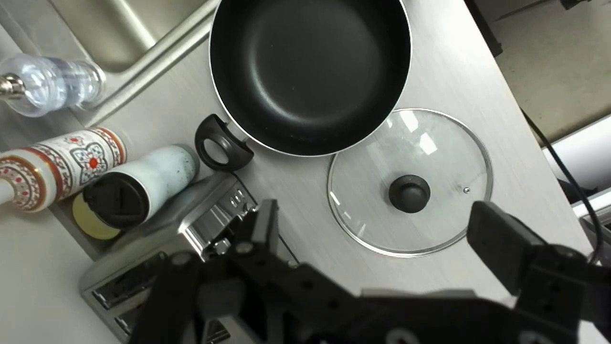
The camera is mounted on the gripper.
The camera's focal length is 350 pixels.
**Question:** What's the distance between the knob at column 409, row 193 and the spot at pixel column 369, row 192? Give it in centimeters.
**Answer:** 7.7 cm

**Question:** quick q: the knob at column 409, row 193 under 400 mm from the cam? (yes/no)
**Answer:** no

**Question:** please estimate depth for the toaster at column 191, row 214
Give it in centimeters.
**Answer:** 48.1 cm

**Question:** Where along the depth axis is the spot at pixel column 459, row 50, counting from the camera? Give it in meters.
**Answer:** 0.487 m

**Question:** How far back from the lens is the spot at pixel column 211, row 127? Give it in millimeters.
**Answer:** 490 mm

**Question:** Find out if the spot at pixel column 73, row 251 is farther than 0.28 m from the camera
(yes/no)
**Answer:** yes

